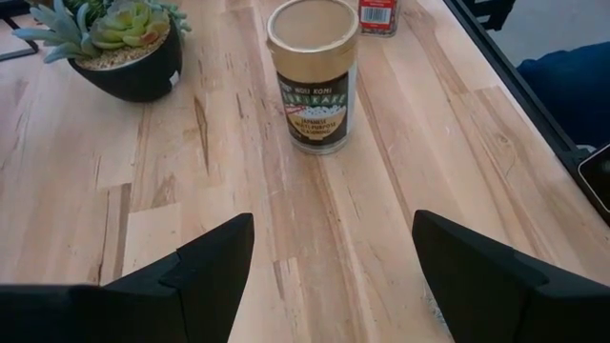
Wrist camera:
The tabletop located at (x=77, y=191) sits 27.7 centimeters from the camera.
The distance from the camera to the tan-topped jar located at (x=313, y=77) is 19.7 centimeters.
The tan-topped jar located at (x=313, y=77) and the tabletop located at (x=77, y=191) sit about 24.0 centimeters from each other.
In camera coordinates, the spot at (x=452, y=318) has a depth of 8.3 centimeters.
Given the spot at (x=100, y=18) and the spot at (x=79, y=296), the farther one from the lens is the spot at (x=100, y=18).
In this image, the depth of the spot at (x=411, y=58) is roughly 32.9 centimeters.
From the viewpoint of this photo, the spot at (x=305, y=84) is 20.2 centimeters away.
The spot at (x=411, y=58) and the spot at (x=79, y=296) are 35.3 centimeters apart.
